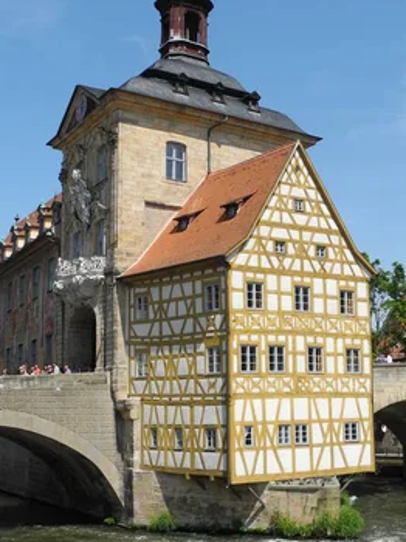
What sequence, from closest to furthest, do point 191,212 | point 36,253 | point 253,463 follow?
1. point 253,463
2. point 191,212
3. point 36,253

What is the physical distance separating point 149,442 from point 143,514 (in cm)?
210

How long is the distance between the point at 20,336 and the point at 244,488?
64.6 feet

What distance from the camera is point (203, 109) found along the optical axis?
89.6 ft

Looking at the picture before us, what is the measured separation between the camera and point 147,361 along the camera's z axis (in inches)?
952

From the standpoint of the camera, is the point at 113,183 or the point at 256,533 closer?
the point at 256,533

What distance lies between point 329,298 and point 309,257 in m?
1.37

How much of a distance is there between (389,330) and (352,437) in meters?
21.7

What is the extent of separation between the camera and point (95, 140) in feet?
91.0

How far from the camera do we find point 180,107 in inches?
1058

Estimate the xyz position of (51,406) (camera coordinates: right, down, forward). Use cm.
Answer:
(-435, 390, 2316)

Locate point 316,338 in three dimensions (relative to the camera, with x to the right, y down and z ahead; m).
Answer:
(3.28, 1.94, 23.03)

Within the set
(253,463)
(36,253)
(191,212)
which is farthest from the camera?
(36,253)

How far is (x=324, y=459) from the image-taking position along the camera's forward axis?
74.3ft

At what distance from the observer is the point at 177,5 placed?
32.5 meters

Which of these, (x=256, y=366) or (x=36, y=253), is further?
(x=36, y=253)

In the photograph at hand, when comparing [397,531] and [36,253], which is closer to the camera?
[397,531]

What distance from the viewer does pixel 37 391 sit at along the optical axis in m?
23.0

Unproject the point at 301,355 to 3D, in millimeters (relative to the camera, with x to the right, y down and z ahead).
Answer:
(2772, 2379, 22545)

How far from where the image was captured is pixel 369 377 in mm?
24318

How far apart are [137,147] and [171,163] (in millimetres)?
1427

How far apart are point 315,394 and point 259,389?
6.72 feet

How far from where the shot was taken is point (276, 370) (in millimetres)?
21977
